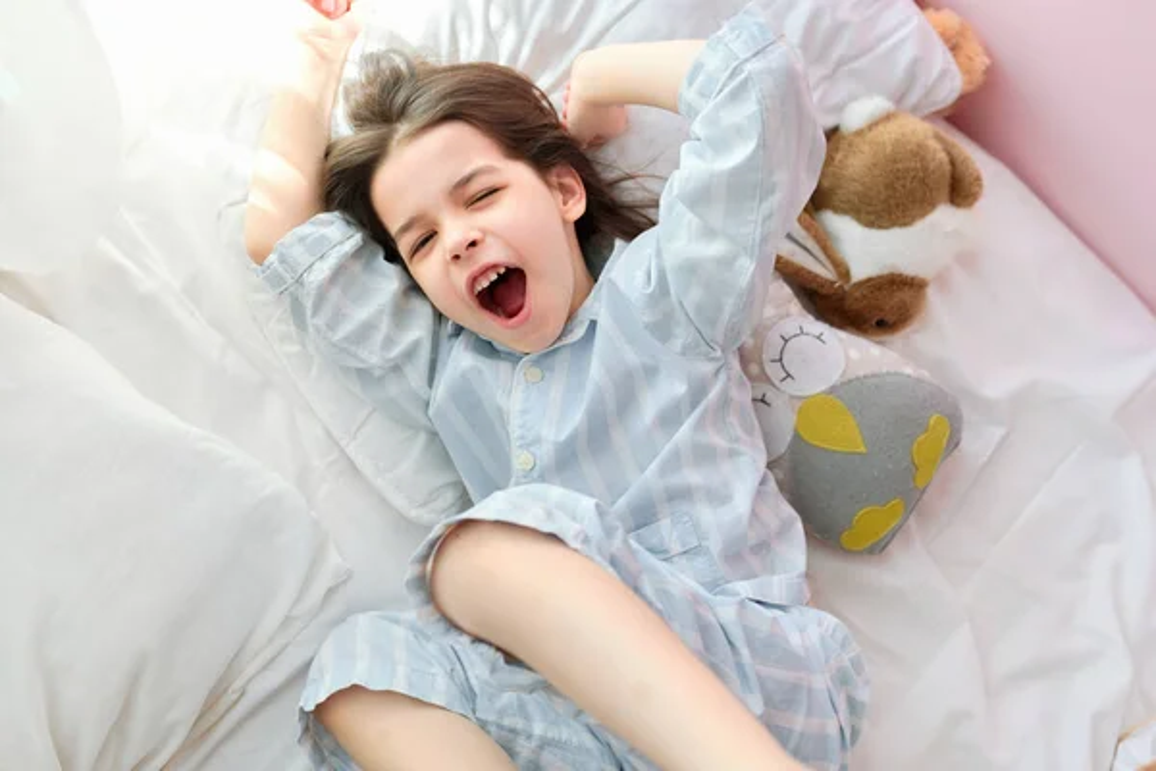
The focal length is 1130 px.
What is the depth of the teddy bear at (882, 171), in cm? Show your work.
Endpoints: (966, 22), (832, 325)
Real span: about 33.3 cm
Apparent span = sqrt((966 - 832)^2 + (325 - 22)^2) = 331 px
Distance from the camera = focal length * real span / apparent span = 1130 * 33.3 / 331 = 113.7 cm
